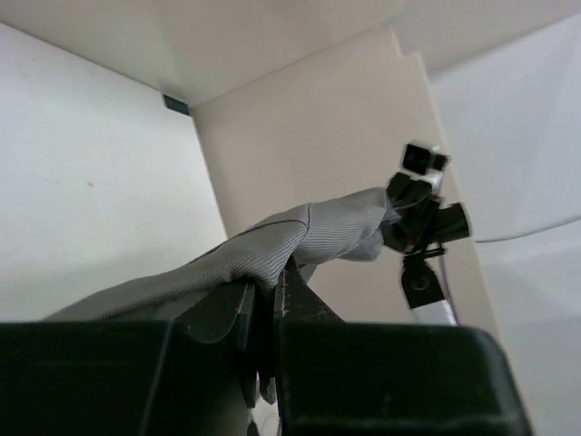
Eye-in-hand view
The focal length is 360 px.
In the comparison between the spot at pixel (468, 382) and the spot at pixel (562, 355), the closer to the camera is the spot at pixel (468, 382).
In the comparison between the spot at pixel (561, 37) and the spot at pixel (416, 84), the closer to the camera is the spot at pixel (416, 84).
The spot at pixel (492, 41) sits 1.27 m from the camera.
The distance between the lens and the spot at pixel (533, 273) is 1.28 m.
